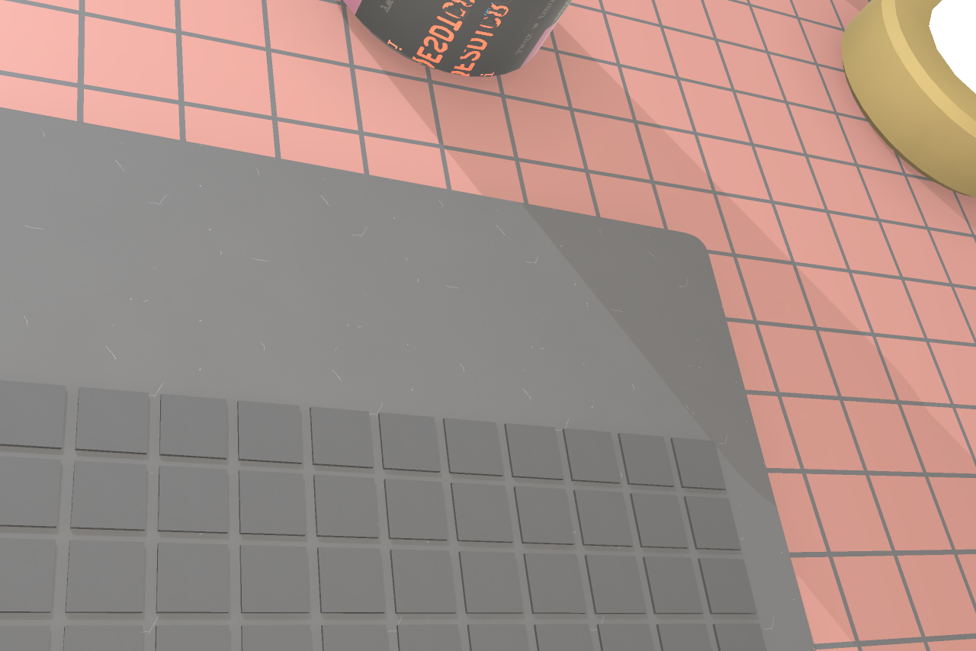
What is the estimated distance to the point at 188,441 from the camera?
10.56 inches

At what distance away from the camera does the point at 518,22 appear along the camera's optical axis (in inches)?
14.66

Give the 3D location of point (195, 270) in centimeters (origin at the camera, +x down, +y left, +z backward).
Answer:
(-1.5, 7.8, -29.4)

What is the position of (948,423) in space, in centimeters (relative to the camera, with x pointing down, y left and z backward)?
(3.7, -17.4, -41.9)

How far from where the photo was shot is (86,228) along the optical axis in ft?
0.940

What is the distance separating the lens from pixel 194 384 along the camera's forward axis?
0.277 metres

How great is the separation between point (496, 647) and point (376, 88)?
19.3cm

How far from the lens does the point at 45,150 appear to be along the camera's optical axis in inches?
11.52

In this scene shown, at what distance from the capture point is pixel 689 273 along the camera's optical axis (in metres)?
0.379

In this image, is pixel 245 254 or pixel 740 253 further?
pixel 740 253

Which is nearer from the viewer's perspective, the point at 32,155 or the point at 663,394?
the point at 32,155

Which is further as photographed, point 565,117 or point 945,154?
point 945,154

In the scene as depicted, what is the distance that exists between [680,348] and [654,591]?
0.284ft

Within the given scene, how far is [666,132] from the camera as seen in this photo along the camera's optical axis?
433 millimetres

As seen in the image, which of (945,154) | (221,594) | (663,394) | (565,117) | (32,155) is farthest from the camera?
(945,154)

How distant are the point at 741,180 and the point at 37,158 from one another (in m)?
0.264

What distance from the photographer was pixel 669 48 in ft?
1.518

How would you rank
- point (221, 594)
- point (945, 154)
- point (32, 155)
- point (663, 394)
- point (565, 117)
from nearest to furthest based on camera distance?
point (221, 594), point (32, 155), point (663, 394), point (565, 117), point (945, 154)

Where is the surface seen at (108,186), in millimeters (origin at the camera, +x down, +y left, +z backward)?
(-37, 101, -296)

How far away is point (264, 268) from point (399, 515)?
78 millimetres

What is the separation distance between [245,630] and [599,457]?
0.116 meters

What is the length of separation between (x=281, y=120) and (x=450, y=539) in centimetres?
14.6

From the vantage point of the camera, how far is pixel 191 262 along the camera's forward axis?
11.61 inches
